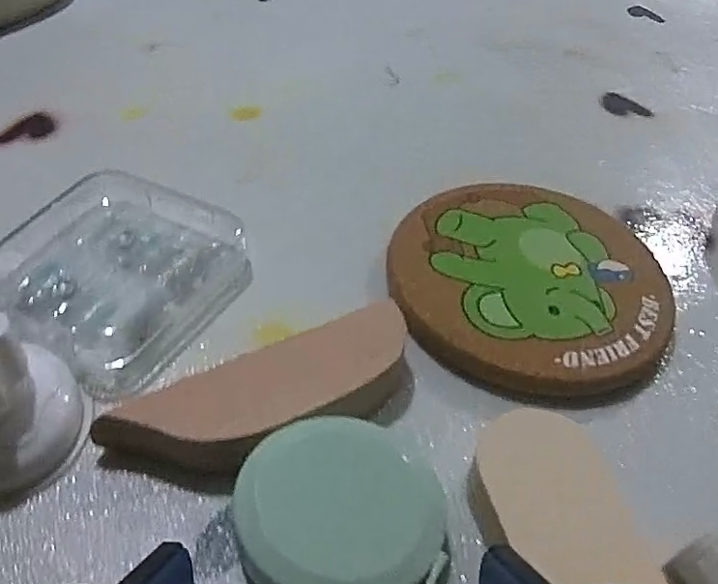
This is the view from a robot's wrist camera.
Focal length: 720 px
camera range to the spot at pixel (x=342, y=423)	17.2 centimeters.
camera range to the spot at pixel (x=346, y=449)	16.8 centimeters.
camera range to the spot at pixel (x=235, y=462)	17.4 centimeters.
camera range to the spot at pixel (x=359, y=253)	24.4 centimeters.
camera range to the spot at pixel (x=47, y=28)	39.4 centimeters.
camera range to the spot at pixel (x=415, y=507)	16.0 centimeters.
